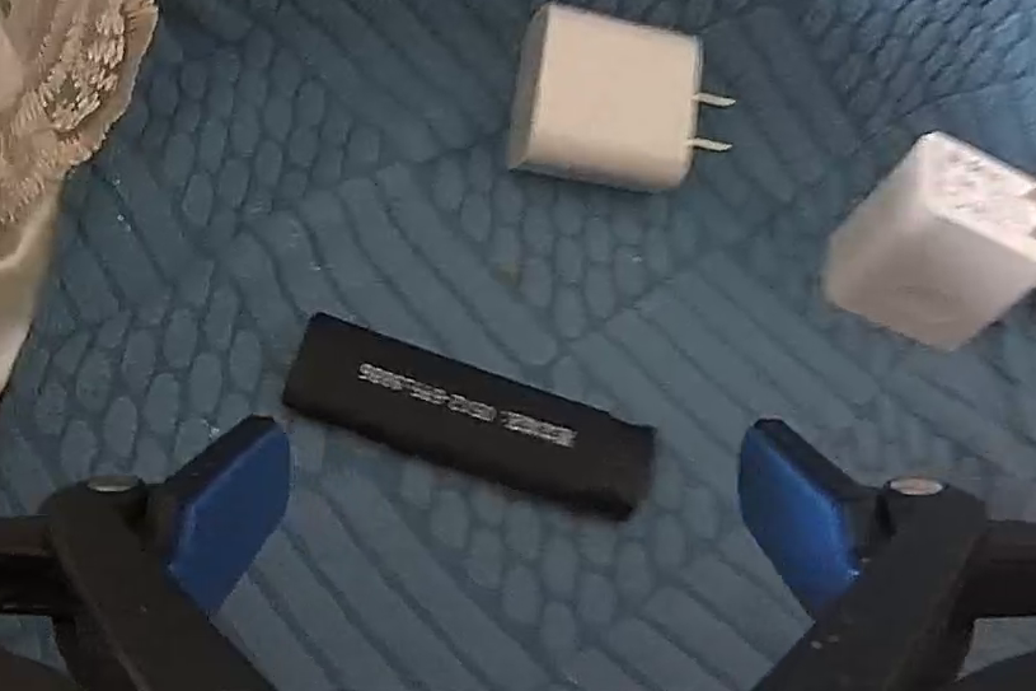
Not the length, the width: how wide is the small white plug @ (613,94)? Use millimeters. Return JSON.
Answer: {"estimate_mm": 41}
